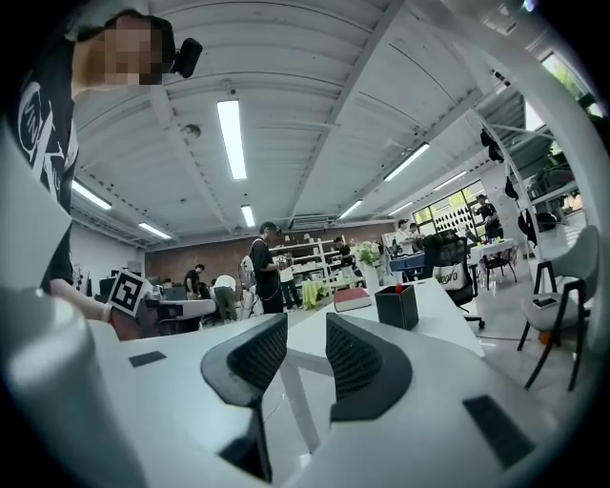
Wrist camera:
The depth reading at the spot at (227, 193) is 9.4 feet.
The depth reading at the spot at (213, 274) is 14.5 feet.
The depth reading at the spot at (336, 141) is 6.9 feet.
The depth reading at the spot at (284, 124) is 5.4 feet.
